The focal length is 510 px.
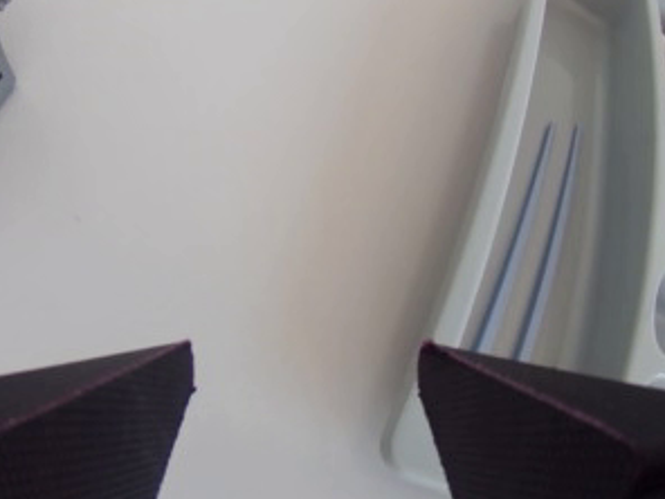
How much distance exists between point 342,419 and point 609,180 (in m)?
0.19

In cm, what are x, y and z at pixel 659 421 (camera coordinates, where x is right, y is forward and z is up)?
(4.1, 5.2, -2.2)

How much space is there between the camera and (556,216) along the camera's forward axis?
9.61 inches

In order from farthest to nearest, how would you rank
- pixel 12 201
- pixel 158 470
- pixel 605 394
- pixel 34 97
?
1. pixel 34 97
2. pixel 12 201
3. pixel 158 470
4. pixel 605 394

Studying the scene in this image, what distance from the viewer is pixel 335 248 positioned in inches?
8.65

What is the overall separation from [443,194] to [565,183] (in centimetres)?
7.4

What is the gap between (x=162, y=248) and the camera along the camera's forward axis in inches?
8.17

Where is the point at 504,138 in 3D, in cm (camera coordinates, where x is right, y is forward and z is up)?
(7.1, 20.0, 4.5)

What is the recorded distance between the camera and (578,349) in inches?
8.34

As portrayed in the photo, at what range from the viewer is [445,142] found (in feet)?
0.83

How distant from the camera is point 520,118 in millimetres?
205

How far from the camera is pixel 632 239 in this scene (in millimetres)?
209

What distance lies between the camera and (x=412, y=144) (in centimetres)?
24.9

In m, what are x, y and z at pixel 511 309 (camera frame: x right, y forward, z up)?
(0.081, 0.220, -0.027)

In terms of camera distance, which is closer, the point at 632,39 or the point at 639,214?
the point at 639,214

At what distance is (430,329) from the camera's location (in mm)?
177

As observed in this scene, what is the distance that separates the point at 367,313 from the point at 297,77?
12.9cm

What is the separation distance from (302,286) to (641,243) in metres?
0.15

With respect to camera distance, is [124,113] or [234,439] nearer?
[234,439]

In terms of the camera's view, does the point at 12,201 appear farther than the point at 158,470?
Yes

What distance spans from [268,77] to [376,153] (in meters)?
0.07

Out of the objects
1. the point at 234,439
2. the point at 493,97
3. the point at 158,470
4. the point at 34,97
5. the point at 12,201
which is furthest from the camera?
the point at 493,97

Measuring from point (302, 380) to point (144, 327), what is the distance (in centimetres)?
6.6
